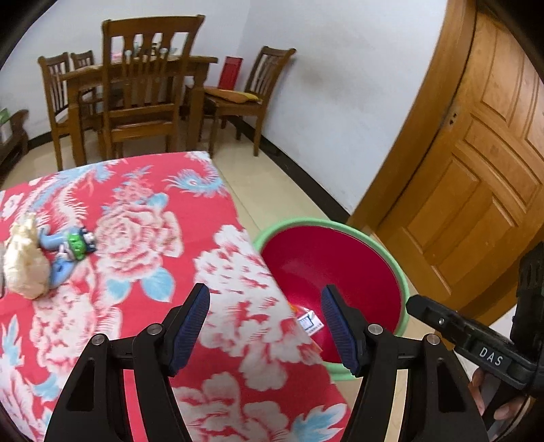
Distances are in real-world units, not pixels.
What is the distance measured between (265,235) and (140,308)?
0.186 metres

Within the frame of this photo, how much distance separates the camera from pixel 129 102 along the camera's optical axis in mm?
629

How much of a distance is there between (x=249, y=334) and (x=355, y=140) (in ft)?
3.748

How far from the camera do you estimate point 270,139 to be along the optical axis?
1.626 m

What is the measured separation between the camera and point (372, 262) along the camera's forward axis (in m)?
0.337

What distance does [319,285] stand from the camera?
1.438 feet

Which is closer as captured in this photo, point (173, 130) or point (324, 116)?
point (173, 130)

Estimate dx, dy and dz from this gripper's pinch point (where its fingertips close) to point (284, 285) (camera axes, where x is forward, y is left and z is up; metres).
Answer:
(0.321, -0.039, -0.082)

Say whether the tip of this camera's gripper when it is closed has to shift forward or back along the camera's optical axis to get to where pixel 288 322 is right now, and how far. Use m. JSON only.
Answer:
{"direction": "forward", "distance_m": 0.056}

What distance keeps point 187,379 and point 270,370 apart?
69mm

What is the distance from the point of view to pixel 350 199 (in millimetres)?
1141

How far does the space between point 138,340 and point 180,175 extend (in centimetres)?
29.4

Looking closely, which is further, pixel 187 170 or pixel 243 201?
pixel 243 201

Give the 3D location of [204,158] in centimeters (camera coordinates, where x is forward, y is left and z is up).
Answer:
(36.2, 11.7, 13.8)

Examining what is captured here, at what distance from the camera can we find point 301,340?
0.176m

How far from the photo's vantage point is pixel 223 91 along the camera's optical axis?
1282 millimetres

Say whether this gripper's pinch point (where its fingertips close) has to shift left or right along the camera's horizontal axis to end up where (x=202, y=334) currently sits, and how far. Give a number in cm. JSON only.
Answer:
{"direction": "left", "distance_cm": 5.5}

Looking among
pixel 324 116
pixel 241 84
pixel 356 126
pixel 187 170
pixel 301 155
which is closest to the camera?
pixel 187 170

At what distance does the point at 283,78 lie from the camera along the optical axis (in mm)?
1299

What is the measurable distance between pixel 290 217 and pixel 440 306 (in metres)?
1.104

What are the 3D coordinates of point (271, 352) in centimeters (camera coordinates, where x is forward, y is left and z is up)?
(16.2, -0.4, -10.4)

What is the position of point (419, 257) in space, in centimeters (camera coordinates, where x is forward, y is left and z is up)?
(103.6, -93.2, -15.3)

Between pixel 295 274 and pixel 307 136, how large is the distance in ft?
3.776

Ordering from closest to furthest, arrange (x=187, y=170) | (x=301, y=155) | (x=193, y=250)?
(x=193, y=250) < (x=187, y=170) < (x=301, y=155)

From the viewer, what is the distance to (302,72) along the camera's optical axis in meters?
1.128

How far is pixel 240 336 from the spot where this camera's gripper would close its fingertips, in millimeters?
69
